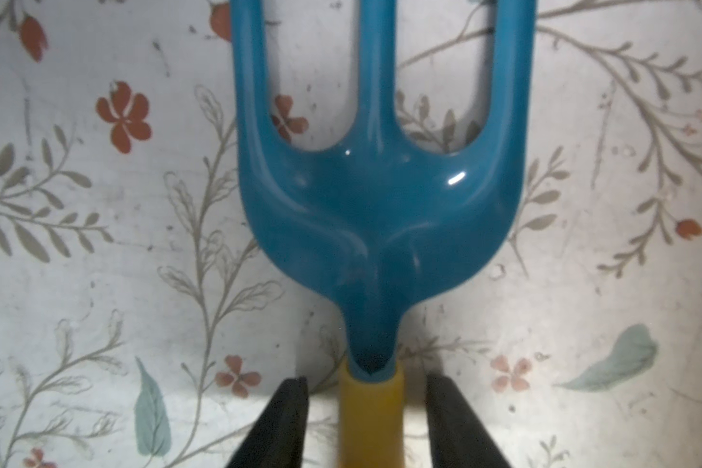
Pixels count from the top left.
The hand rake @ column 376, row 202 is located 0.05m from the end effector's fingertips.
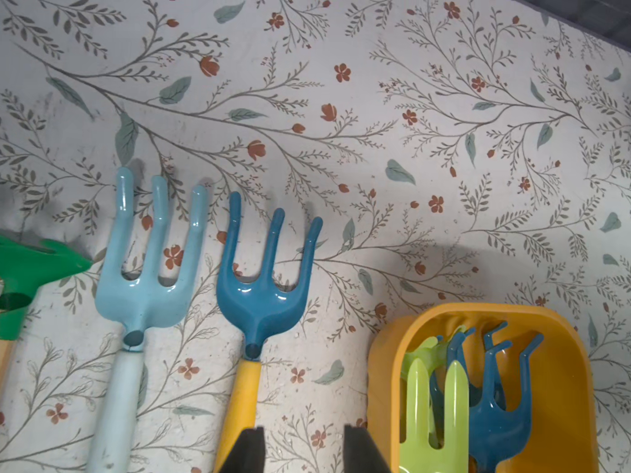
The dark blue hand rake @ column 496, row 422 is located 0.24m from the end effector's fingertips.
